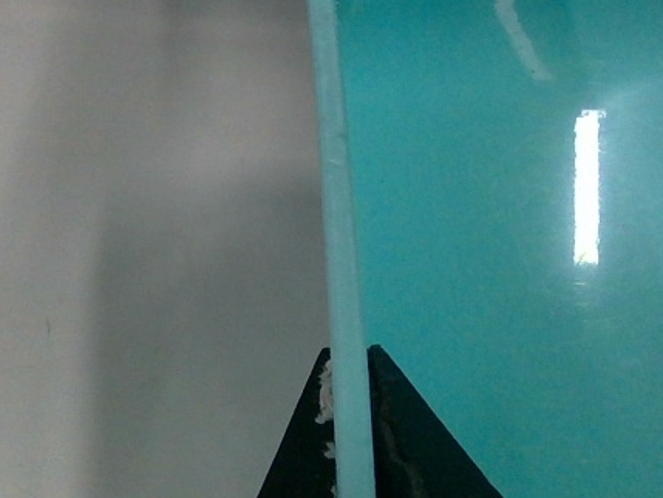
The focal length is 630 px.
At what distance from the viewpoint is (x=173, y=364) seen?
0.819 ft

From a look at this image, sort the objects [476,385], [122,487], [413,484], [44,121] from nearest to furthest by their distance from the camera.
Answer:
[413,484] → [476,385] → [122,487] → [44,121]

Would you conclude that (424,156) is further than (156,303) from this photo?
No

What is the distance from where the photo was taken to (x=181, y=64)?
0.332 meters

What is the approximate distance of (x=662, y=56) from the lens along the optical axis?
20.5cm

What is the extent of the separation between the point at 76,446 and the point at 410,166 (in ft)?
0.529

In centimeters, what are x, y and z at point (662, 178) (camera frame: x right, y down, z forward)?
(9.9, -2.1, 19.2)

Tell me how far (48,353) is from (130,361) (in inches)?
1.32

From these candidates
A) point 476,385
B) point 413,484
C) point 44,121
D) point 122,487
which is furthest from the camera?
point 44,121

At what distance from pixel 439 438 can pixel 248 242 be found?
0.212 metres

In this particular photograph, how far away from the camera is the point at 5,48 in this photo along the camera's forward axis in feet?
1.078

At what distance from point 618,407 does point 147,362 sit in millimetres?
170

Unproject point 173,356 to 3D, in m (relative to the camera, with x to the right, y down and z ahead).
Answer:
(-0.065, 0.044, 0.251)

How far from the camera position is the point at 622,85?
20.1cm

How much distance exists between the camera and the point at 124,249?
27.2cm

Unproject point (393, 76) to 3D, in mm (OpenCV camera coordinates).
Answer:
(19, -54, 194)

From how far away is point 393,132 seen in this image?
0.189 meters

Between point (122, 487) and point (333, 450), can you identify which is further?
point (122, 487)

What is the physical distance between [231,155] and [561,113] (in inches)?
6.37

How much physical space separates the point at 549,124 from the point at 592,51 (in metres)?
0.032

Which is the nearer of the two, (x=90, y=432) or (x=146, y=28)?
(x=90, y=432)

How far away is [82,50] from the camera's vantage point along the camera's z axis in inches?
13.06

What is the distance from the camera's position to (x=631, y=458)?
16.6cm
